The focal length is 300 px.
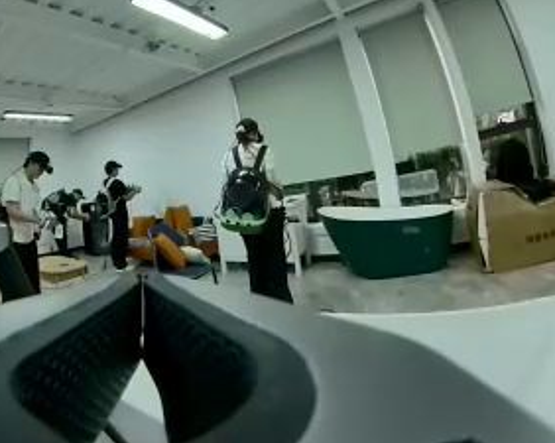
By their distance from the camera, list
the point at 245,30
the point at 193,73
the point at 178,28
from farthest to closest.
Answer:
the point at 193,73
the point at 245,30
the point at 178,28

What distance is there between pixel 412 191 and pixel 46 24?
3921mm

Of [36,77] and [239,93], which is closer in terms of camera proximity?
[36,77]

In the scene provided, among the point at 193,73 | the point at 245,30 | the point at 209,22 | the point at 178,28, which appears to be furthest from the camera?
the point at 193,73

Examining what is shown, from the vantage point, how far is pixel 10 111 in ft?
8.47

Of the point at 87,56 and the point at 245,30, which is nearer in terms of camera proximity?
the point at 87,56

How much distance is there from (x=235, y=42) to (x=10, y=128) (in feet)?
12.36

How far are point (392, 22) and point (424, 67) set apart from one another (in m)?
0.60

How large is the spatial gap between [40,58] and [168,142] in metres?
2.30

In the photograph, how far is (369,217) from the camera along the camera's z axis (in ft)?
9.99

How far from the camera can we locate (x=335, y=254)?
369.9 centimetres

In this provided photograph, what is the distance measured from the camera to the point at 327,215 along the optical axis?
3.05 metres

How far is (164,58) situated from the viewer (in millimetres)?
2792

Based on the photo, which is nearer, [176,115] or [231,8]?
[231,8]

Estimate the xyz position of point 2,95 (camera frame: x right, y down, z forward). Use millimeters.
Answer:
(-3222, -1359, 2298)

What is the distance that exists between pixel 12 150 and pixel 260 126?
3.91 meters

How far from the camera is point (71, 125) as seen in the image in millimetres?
3879

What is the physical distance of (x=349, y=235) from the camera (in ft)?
9.64

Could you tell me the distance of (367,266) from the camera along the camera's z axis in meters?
2.98

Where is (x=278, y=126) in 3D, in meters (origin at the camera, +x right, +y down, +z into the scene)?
(0.055, -1.165, 3.770)

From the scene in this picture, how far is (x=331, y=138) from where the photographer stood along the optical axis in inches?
141.23

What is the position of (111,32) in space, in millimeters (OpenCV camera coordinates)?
(-1433, -1714, 2048)

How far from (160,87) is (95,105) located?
1.07 metres
